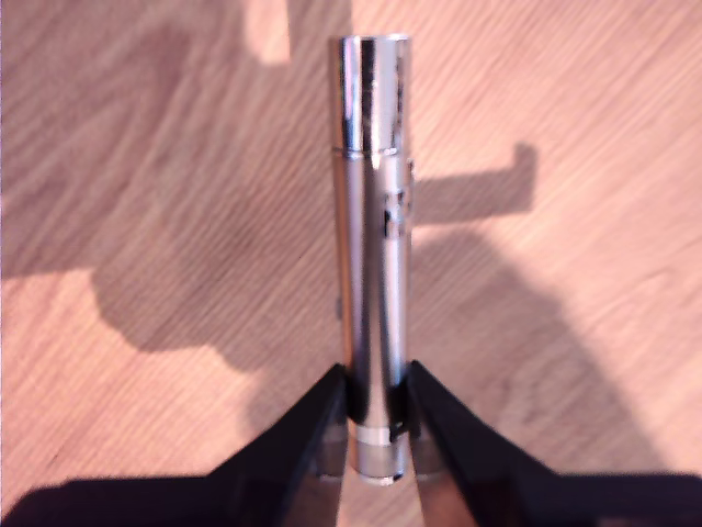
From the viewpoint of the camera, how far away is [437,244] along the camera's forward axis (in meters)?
0.163

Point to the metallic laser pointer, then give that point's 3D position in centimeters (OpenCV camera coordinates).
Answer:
(373, 220), at (0.2, -1.1, 10.0)

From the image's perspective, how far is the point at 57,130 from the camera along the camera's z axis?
136 millimetres

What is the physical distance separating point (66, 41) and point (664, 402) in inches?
9.41

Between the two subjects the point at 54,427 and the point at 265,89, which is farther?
the point at 54,427

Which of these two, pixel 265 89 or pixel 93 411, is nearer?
pixel 265 89

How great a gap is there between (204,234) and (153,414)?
0.068m

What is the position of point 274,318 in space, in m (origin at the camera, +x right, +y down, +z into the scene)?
(-0.030, 0.015, 0.165)

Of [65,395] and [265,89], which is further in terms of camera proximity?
[65,395]

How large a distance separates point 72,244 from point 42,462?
8.3cm

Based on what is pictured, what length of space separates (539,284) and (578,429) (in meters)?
0.069

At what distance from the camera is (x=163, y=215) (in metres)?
0.148

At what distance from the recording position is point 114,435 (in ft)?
0.566

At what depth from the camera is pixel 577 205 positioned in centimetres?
16.5

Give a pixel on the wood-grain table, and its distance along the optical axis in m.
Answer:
(166, 165), 0.143 m

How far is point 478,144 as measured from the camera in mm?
153

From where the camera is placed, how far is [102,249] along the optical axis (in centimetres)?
14.9

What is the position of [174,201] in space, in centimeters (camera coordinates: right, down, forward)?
(-5.6, -2.1, 14.7)

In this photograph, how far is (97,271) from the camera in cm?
15.1
